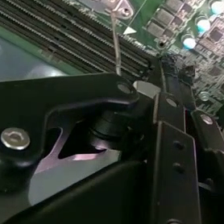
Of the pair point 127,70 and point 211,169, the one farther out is point 127,70.
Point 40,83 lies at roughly 0.096 m from the camera.
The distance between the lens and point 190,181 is 0.078 m.
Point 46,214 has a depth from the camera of 0.064 m.
